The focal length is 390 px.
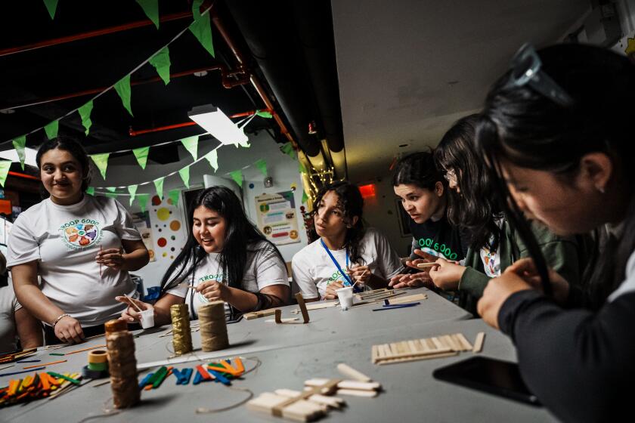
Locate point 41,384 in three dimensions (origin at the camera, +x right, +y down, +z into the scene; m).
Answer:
(-0.77, 0.49, 1.10)

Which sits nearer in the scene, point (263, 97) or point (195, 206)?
point (195, 206)

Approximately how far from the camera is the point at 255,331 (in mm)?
1571

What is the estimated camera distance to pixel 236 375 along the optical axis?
967 millimetres

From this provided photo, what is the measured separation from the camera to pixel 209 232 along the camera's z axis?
233 centimetres

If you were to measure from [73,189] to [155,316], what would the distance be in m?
0.88

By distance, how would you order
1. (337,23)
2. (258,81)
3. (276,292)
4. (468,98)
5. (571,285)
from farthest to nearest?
(468,98)
(258,81)
(337,23)
(276,292)
(571,285)

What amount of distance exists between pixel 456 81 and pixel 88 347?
488 centimetres

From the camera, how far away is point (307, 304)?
7.17ft

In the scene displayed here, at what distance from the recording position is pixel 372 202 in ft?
39.2

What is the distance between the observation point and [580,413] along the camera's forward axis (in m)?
0.51

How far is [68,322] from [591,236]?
2232mm

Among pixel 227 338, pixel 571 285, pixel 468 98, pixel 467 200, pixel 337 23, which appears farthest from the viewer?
pixel 468 98

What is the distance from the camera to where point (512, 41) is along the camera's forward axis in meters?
4.12

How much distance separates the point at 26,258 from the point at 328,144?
15.5 ft

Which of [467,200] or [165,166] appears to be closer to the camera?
[467,200]

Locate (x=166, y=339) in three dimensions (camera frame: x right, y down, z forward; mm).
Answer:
(-652, 554, 1700)

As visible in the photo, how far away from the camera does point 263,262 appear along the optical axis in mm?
2383

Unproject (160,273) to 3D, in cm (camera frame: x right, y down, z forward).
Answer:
(-278, 109, 697)

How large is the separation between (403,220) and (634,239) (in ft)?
36.4

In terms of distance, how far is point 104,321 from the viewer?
2.15 metres

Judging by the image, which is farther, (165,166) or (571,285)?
(165,166)

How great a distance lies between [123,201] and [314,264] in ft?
18.7
